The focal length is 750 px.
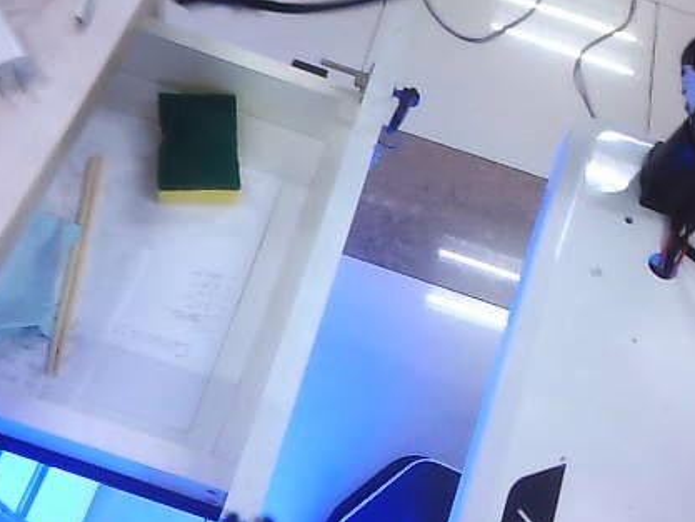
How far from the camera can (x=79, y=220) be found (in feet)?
2.061

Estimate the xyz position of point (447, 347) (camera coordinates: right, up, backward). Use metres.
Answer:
(0.169, -0.146, -1.295)

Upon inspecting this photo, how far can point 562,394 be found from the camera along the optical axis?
46.0 cm

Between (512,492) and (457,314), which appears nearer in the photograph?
(512,492)

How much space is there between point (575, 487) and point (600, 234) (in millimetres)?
172

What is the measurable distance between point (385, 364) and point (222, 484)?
774mm

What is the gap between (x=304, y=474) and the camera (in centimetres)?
115.7

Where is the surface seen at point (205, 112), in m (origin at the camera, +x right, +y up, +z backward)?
(-0.129, 0.135, -0.681)

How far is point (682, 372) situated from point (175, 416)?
0.355 metres

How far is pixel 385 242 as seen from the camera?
1.375 metres

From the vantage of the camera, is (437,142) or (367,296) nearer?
(367,296)

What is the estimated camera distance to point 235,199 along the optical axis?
67.0 centimetres

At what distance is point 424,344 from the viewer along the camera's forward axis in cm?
128.9

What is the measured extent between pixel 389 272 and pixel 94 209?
0.759 meters

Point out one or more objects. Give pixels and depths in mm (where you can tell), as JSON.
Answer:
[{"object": "cleaning sponge", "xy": [200, 145], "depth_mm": 664}, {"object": "drawer", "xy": [295, 271]}, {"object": "blue cloth", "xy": [27, 282], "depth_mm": 576}, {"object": "wooden stick", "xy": [77, 261], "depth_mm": 613}]

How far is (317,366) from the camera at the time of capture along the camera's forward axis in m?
1.238

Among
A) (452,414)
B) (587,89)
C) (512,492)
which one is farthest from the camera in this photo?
(587,89)

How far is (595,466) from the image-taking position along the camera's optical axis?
0.444 meters
